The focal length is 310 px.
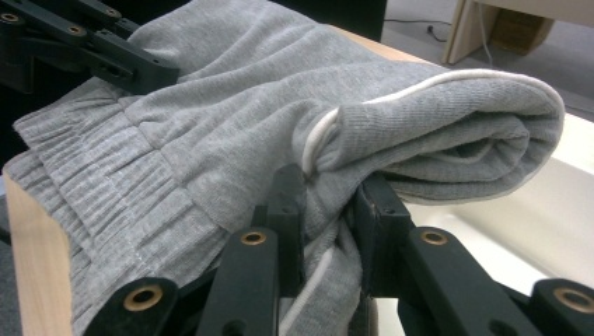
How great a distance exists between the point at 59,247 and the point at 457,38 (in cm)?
188.3

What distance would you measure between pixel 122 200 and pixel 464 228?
284mm

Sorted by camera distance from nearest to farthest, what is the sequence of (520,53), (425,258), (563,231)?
(425,258) < (563,231) < (520,53)

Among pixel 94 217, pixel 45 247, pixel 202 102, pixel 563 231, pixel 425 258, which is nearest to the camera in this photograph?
pixel 425 258

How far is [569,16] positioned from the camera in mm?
1269

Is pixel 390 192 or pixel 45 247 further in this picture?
pixel 45 247

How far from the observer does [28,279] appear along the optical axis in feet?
0.96

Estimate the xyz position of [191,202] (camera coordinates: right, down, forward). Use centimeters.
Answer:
(-3.5, 1.2, 10.2)

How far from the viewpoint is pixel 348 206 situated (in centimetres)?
9.1

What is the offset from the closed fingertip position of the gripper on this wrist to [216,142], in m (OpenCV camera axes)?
(-0.039, -0.016, 0.003)

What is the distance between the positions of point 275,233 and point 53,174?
0.381ft

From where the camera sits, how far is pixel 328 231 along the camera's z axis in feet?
0.28

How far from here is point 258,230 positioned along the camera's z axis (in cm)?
7.0

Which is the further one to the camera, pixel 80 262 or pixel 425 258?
pixel 80 262

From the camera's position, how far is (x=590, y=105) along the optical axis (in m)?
1.39

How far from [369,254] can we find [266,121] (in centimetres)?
5.6

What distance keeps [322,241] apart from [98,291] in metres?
0.07

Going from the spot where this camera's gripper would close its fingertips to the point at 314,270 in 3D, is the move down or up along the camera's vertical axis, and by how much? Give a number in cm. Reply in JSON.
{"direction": "down", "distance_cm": 2.1}

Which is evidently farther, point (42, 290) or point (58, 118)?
point (42, 290)

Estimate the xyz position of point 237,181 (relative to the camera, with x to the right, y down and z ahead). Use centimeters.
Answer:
(-1.9, 0.4, 9.8)

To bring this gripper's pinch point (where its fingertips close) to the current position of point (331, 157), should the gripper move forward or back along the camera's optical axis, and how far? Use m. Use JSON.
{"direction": "back", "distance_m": 0.025}

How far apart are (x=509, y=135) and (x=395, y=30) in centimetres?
221.7

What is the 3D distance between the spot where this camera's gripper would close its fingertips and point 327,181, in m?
0.03

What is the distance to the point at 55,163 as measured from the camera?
13.3 cm

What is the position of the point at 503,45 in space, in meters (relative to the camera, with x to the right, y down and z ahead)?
(1.223, -0.723, 1.784)

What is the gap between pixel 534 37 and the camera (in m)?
1.66

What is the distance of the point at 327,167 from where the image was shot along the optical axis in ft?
0.29
